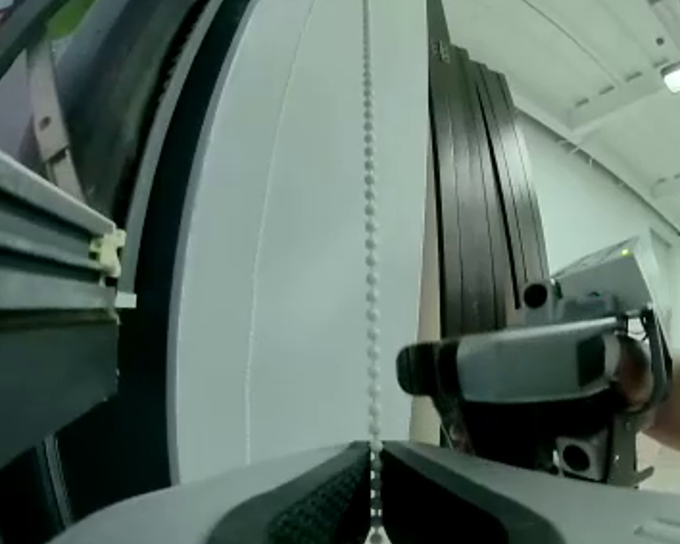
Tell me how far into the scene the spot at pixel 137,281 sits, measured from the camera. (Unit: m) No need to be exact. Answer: 0.21 metres
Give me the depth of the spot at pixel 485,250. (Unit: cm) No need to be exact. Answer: 53 centimetres
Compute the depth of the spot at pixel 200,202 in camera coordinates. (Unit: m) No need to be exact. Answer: 0.26 metres
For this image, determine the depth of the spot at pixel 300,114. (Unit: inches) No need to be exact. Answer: 12 inches
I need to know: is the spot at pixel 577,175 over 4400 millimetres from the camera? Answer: no
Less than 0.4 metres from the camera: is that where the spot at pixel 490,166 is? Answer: no
